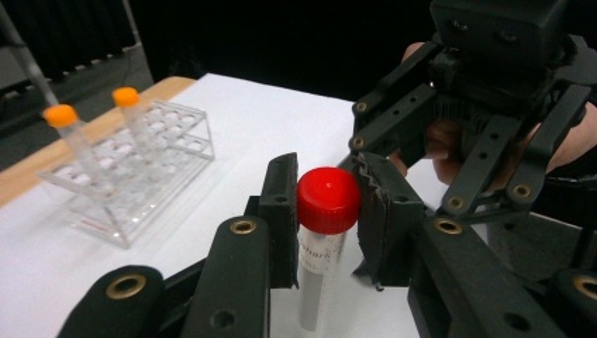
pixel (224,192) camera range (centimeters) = 36
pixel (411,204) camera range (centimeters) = 7
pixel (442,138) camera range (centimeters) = 18
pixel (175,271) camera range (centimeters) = 28
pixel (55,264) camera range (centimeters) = 29
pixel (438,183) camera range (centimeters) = 37
